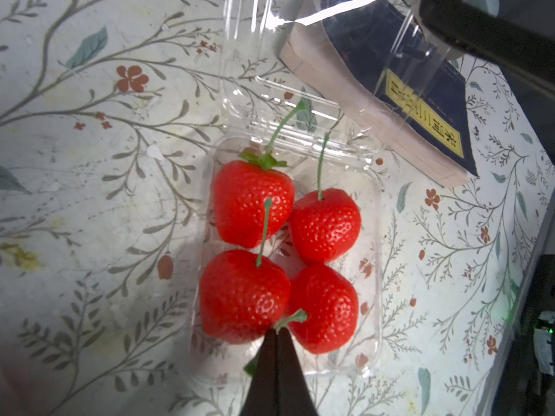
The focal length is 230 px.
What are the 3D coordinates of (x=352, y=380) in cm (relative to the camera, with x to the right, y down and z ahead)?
(4.6, 10.0, 14.5)

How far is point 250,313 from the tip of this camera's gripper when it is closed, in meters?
0.015

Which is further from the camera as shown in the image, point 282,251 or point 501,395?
point 501,395

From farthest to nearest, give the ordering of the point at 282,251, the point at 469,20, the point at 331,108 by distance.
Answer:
the point at 331,108 → the point at 282,251 → the point at 469,20

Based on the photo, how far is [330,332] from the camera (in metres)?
0.108

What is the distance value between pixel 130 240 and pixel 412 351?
0.194 m

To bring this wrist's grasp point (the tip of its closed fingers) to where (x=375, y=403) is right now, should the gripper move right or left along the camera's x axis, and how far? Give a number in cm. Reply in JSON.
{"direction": "right", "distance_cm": 6.3}

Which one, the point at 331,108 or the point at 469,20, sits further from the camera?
the point at 331,108

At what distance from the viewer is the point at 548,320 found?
22.1 cm

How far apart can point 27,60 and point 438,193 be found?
0.286m

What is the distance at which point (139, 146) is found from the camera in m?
0.118

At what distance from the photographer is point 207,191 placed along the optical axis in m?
0.128

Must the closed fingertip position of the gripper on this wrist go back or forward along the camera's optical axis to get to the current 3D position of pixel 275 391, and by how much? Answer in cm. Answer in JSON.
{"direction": "back", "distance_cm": 3.1}

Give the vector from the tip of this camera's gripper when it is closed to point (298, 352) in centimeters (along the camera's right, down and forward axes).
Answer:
(1.2, 2.7, 3.8)

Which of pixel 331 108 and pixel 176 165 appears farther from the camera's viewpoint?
pixel 331 108

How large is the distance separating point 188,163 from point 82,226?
5.4 cm

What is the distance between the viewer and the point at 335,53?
0.155 meters

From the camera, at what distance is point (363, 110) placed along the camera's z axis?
17.3cm

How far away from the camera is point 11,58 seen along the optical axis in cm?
10.3

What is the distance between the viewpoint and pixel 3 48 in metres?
0.102

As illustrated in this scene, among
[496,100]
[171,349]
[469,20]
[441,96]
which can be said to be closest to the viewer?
[469,20]

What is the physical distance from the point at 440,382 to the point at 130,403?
0.667 feet

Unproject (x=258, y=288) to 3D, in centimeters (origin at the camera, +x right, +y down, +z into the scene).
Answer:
(-0.8, 3.0, 9.4)

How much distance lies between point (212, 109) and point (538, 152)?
0.429 meters

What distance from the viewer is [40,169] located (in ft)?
0.329

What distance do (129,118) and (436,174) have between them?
230 millimetres

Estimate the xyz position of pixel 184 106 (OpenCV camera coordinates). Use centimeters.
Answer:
(-5.2, -5.3, 13.1)
